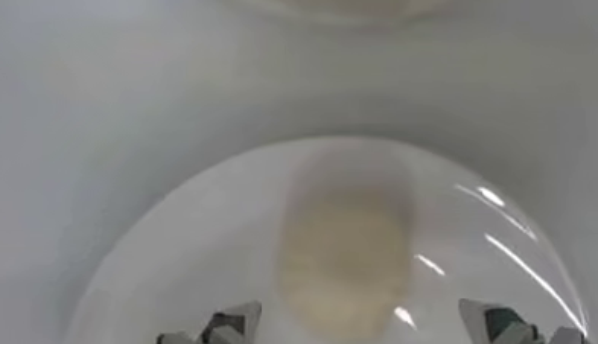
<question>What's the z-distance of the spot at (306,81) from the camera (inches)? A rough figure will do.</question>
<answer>Approximately 12 in</answer>
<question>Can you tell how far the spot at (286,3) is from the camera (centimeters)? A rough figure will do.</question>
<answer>Approximately 30 cm</answer>
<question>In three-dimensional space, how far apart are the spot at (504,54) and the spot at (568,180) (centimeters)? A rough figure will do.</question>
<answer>Approximately 9 cm</answer>
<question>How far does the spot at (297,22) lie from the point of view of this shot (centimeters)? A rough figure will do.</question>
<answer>Approximately 31 cm</answer>
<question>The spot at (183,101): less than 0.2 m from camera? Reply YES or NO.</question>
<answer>NO</answer>
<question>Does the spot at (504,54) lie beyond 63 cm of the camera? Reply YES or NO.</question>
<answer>NO</answer>
